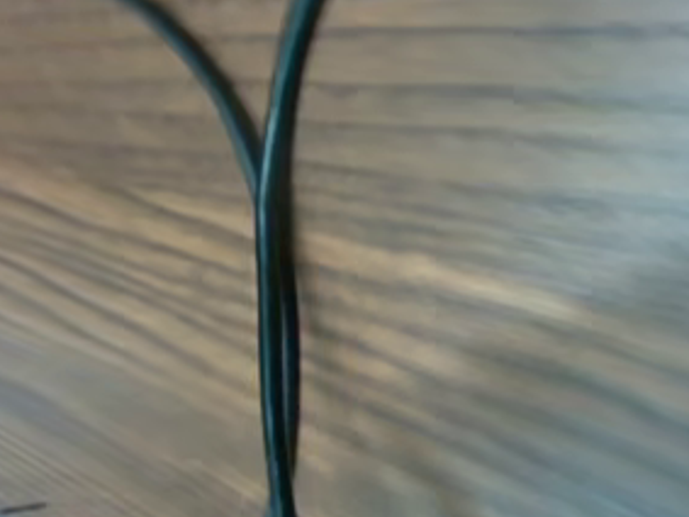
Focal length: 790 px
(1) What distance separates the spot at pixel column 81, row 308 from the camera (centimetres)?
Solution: 23.0 centimetres.
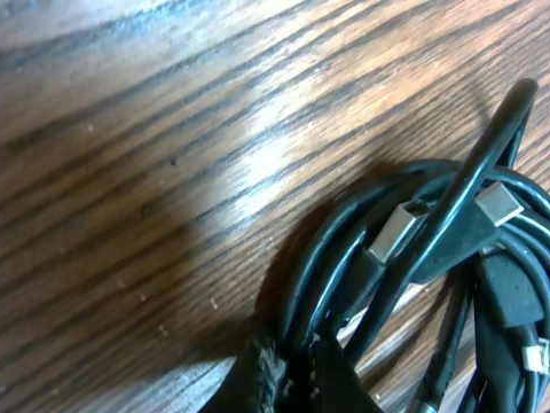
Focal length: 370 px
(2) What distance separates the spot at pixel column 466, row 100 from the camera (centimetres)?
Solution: 10.5 centimetres.
